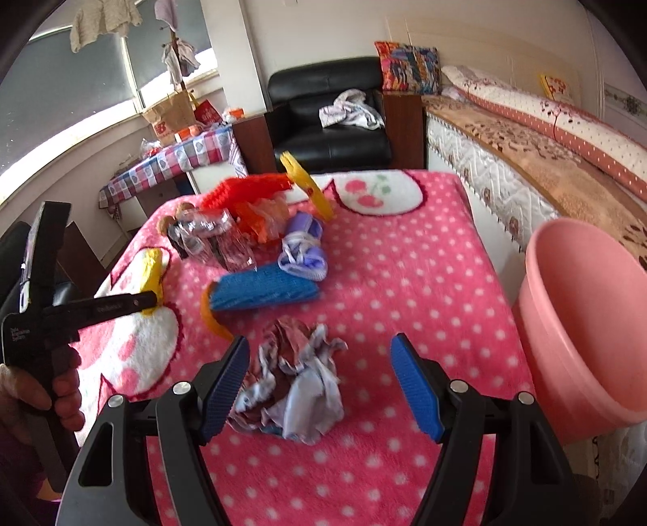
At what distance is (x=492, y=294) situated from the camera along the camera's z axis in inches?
6.29

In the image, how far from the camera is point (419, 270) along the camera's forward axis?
0.20m

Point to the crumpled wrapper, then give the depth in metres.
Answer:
[295, 384], 0.120 metres

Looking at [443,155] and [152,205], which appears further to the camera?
[152,205]

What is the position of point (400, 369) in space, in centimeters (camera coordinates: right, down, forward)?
(3.5, 4.2, 10.2)

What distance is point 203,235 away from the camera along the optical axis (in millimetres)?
197

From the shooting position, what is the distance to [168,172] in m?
1.21

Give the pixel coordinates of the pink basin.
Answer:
(586, 324)

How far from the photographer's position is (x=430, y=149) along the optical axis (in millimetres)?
1001

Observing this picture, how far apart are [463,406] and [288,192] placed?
1.109ft

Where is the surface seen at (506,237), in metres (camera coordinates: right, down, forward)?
(0.469, -0.095, 0.500)

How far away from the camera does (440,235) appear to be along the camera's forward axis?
22.8 centimetres

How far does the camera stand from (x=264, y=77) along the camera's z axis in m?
1.35

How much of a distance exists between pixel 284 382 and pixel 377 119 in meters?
1.27

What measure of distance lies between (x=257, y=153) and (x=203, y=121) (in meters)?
0.89

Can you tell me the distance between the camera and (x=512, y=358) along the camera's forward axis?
0.394ft

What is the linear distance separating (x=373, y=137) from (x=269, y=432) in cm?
118.3

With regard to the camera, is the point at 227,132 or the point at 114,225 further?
the point at 114,225

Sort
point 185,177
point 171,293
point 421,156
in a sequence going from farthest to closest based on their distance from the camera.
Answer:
1. point 185,177
2. point 421,156
3. point 171,293
